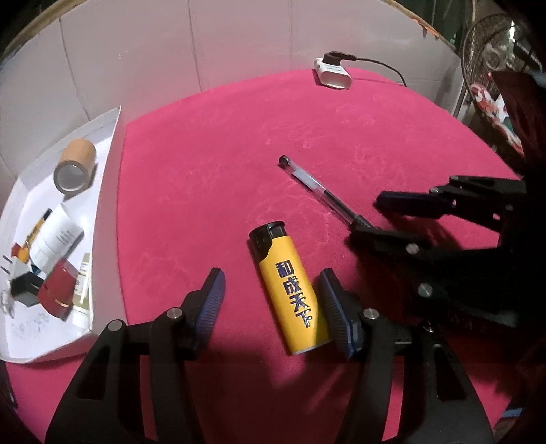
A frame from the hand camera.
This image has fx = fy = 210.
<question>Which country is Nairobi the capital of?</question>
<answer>Kenya.</answer>
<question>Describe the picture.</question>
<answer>Black gripper fingers reach over a red surface with a few small objects on it, beside a white tray of assorted items and another black gripper on the right.</answer>
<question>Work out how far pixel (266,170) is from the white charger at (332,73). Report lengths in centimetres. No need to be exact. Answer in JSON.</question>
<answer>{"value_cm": 25}</answer>
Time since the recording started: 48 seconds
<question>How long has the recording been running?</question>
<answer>It has been running for 48 seconds.</answer>
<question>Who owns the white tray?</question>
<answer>Can't tell from the photo.</answer>
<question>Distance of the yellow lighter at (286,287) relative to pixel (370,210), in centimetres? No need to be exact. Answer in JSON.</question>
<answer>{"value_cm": 10}</answer>
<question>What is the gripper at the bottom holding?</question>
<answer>Its black fingers are open around a yellow object with a black end, without clearly gripping it.</answer>
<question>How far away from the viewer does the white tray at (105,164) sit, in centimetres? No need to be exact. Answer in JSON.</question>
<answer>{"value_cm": 13}</answer>
